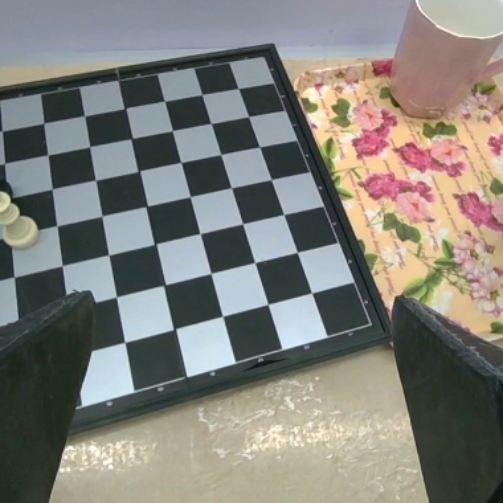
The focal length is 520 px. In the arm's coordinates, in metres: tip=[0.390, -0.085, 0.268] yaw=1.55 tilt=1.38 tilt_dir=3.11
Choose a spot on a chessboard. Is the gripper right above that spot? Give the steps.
Chessboard: at (172, 182)
Spot straight below the gripper: (236, 437)
Error right in the image ≈ -0.059 m
Error up in the image ≈ 0.198 m
Image right, in the arm's axes = (cos(yaw), sin(yaw)) = (cos(1.55), sin(1.55)) = (0.021, 1.000)
Image up, in the arm's axes = (-sin(yaw), cos(yaw)) = (-1.000, 0.021)
Move = error right × image right + error up × image up = -0.059 × (0.021, 1.000) + 0.198 × (-1.000, 0.021) = (-0.199, -0.055) m
Target = tip + move = (0.390, -0.085) + (-0.199, -0.055) = (0.191, -0.140) m
Length of the move = √((-0.199)² + (-0.055)²) = 0.206 m
Lined up (within 0.02 m)? 0.206 ≥ 0.02, so no
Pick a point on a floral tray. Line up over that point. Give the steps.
Floral tray: at (437, 195)
Spot straight below the gripper: (236, 437)
Error right in the image ≈ 0.178 m
Error up in the image ≈ 0.205 m
Image right, in the arm's axes = (cos(yaw), sin(yaw)) = (cos(1.55), sin(1.55)) = (0.021, 1.000)
Image up, in the arm's axes = (-sin(yaw), cos(yaw)) = (-1.000, 0.021)
Move = error right × image right + error up × image up = 0.178 × (0.021, 1.000) + 0.205 × (-1.000, 0.021) = (-0.201, 0.182) m
Target = tip + move = (0.390, -0.085) + (-0.201, 0.182) = (0.189, 0.097) m
Length of the move = √((-0.201)² + 0.182²) = 0.271 m
Lined up to begin with (within 0.02 m)? 0.271 ≥ 0.02, so no
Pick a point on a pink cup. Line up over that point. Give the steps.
Pink cup: at (449, 5)
Spot straight below the gripper: (236, 437)
Error right in the image ≈ 0.181 m
Error up in the image ≈ 0.345 m
Image right, in the arm's axes = (cos(yaw), sin(yaw)) = (cos(1.55), sin(1.55)) = (0.021, 1.000)
Image up, in the arm's axes = (-sin(yaw), cos(yaw)) = (-1.000, 0.021)
Move = error right × image right + error up × image up = 0.181 × (0.021, 1.000) + 0.345 × (-1.000, 0.021) = (-0.341, 0.188) m
Target = tip + move = (0.390, -0.085) + (-0.341, 0.188) = (0.049, 0.103) m
Length of the move = √((-0.341)² + 0.188²) = 0.389 m
Lined up to begin with (within 0.02 m)? 0.389 ≥ 0.02, so no
